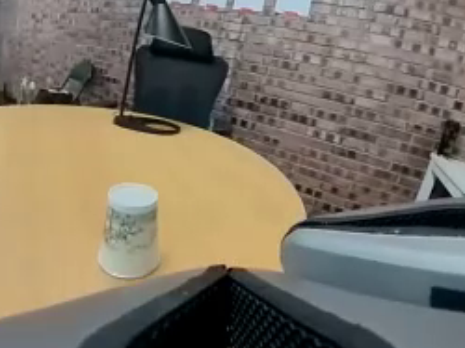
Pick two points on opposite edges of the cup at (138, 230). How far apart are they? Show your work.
Actual span ≈ 5.9 cm
Endpoints: (105, 230), (159, 230)
Span in the image = 159 - 105 = 54 px
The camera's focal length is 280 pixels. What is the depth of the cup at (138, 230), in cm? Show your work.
Depth = focal length * actual span / span in the image = 280 * 5.9 / 54 = 30.6 cm
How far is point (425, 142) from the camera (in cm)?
138.8
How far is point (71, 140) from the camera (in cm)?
65.6
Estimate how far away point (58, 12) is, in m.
2.713
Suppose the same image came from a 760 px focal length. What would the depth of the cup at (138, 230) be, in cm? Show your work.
Depth = focal length * actual span / span in the image = 760 * 5.9 / 54 = 83.0 cm
